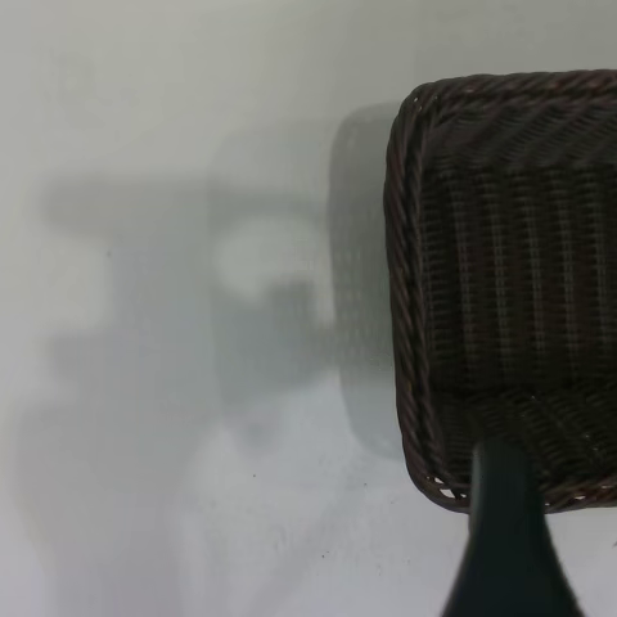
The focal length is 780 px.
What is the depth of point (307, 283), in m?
0.45
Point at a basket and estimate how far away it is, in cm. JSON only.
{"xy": [579, 217], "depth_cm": 46.0}
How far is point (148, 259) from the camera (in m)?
0.43
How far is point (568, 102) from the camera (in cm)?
33.7
